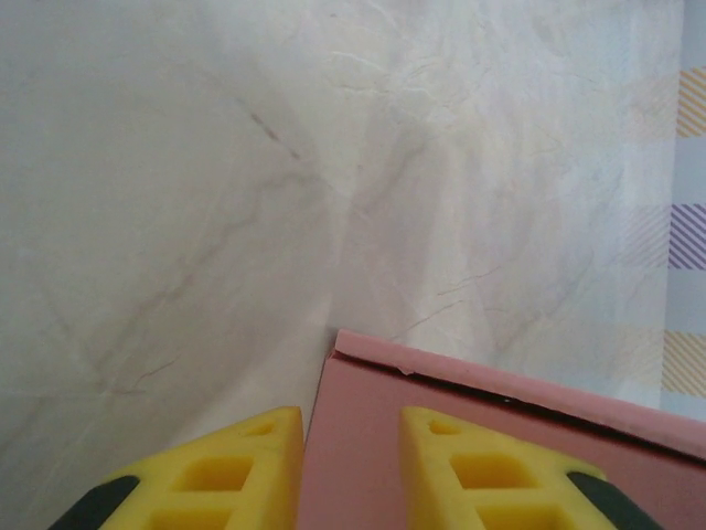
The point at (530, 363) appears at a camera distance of 0.24 m.
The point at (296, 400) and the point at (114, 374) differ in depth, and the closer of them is the point at (114, 374).
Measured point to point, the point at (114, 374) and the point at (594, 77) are 0.33 m apart.
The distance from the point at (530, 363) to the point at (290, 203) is 0.18 m.
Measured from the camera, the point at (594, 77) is 0.29 m away.
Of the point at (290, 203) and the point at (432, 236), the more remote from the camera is the point at (432, 236).
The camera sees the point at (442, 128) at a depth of 0.16 m.
